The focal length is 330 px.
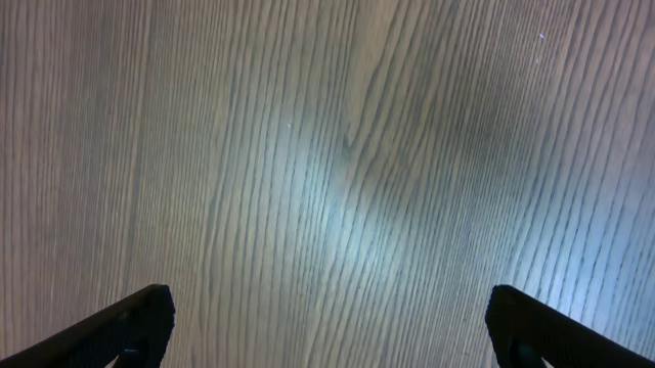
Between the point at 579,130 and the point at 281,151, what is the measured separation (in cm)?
25.6

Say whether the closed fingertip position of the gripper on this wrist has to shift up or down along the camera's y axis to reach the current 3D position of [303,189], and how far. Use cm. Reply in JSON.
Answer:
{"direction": "up", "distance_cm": 2.8}

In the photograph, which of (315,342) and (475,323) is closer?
(475,323)

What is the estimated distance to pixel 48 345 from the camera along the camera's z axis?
2.37 inches

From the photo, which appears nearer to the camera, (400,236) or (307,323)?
(400,236)

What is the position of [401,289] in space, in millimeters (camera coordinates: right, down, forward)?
(72, 100, 309)

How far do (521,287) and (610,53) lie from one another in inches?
8.17

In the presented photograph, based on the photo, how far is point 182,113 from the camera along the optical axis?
0.320m

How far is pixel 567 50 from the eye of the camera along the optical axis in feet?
0.883

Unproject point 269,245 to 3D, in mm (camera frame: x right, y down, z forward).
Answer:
(-53, 61, 323)

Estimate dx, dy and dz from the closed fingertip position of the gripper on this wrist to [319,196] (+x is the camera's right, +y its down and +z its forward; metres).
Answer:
(-0.004, -0.022, 0.216)

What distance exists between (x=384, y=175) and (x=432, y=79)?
0.093 metres

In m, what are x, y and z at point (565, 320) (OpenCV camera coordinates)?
(0.051, 0.029, 0.070)

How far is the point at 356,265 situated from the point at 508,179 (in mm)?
154

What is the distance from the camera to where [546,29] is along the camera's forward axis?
27.0cm

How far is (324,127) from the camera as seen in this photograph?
30.3 centimetres

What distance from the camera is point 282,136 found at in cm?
30.9

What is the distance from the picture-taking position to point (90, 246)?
1.149ft

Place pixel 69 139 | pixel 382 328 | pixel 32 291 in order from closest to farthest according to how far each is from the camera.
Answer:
1. pixel 382 328
2. pixel 69 139
3. pixel 32 291

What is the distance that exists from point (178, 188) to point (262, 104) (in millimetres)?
119

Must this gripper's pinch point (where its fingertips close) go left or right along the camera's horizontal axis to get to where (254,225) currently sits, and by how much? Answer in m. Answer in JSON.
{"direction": "left", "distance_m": 0.068}

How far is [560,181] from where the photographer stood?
0.280m

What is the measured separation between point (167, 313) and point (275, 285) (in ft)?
0.792

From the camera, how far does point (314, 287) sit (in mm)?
321

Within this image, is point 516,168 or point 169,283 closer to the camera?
point 516,168

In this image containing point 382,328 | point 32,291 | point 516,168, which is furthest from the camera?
point 32,291

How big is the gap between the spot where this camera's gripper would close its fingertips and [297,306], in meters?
0.248
